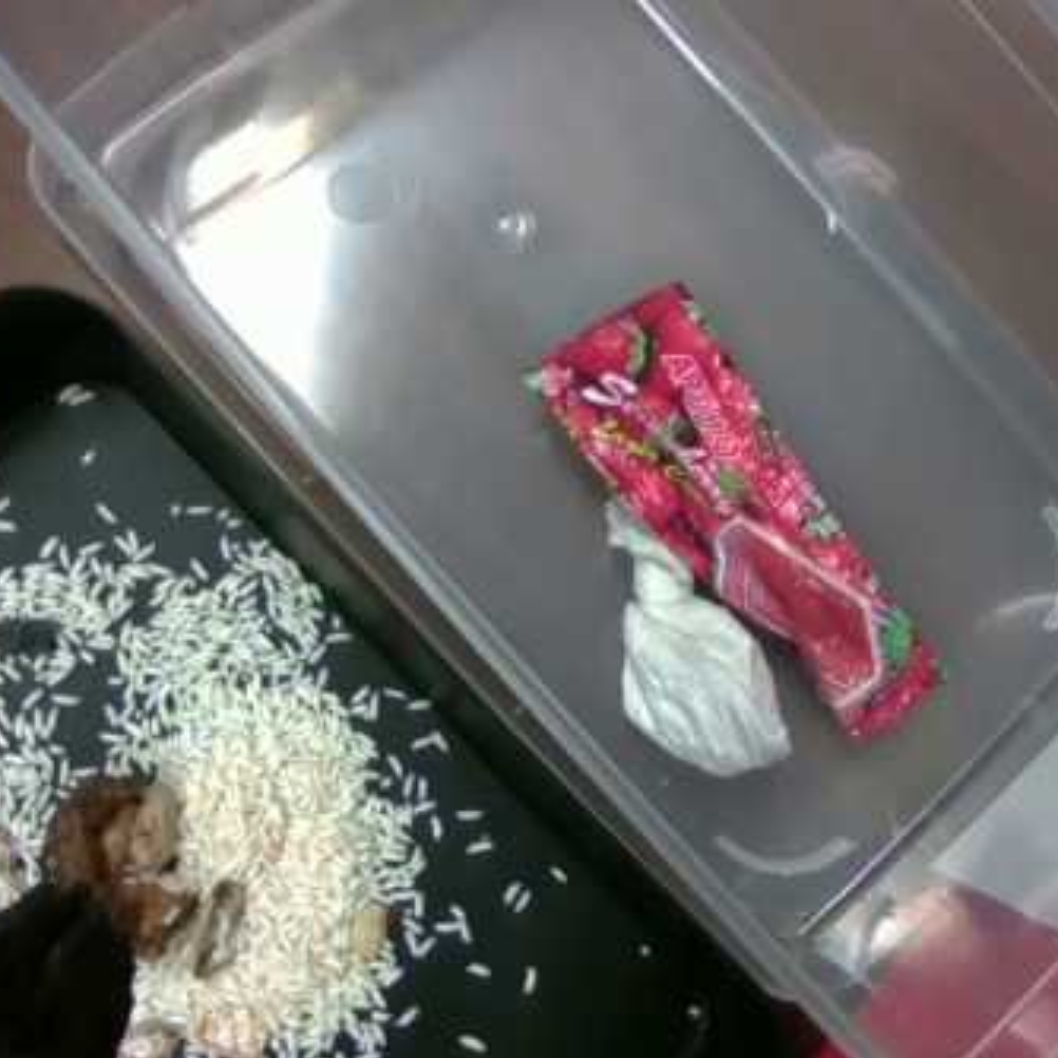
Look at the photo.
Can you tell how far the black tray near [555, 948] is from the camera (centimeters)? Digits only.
27.5

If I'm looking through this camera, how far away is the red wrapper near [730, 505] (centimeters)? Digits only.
27.7

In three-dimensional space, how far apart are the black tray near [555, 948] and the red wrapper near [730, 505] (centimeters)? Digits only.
12.8

